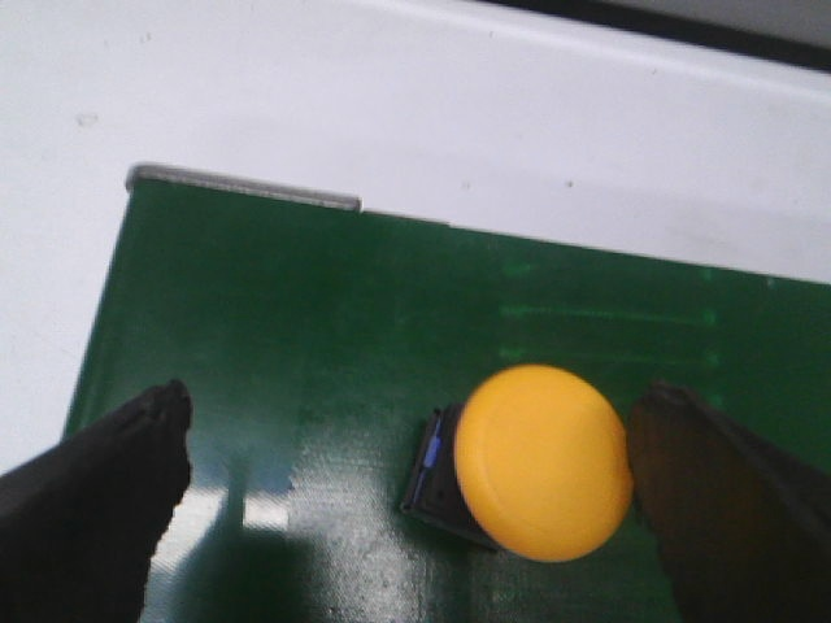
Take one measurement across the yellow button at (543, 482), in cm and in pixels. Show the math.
Physical size ≈ 3.6 cm
Edges: (543, 365), (543, 561)
Size in pixels = 561 - 365 = 196 px
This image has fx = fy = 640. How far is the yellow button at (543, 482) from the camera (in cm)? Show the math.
Depth = focal length * physical size / size in pixels = 640 * 3.6 / 196 = 11.8 cm
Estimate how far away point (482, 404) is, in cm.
12.3
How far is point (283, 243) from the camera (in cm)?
21.7
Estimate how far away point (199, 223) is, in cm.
21.5
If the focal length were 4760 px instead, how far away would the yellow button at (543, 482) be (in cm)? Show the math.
Depth = focal length * physical size / size in pixels = 4760 * 3.6 / 196 = 87.4 cm
